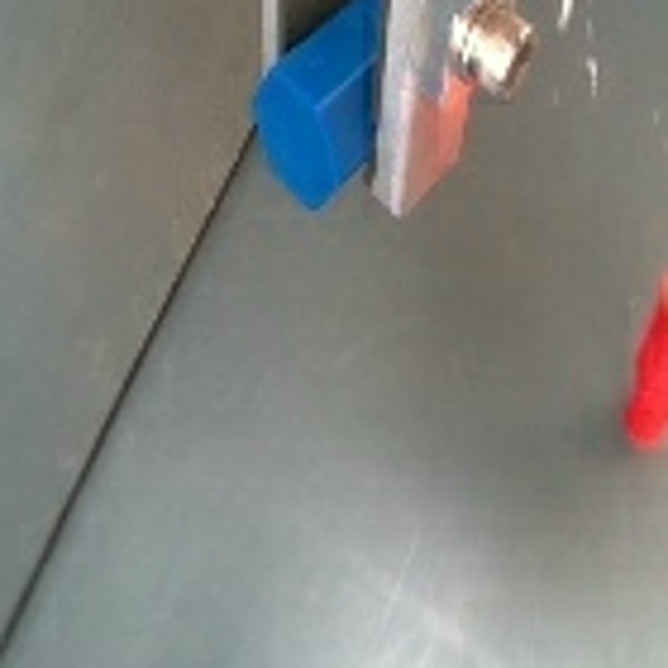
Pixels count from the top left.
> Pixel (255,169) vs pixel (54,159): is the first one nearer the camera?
No
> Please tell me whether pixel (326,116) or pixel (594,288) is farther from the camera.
pixel (594,288)
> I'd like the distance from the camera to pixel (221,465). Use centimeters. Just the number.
33.6
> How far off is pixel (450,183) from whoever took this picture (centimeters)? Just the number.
34.7
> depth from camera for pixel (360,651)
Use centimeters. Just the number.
30.6
